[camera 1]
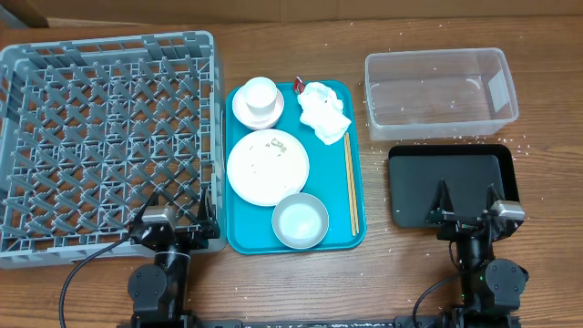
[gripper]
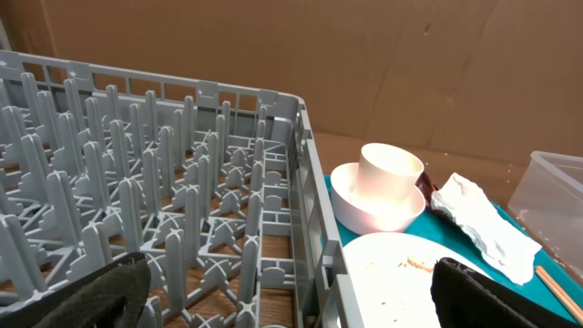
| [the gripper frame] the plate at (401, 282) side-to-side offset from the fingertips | 4.4 in to the right. |
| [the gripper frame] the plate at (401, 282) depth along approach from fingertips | 5.7 in. |
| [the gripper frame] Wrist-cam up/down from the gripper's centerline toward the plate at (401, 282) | Down. |
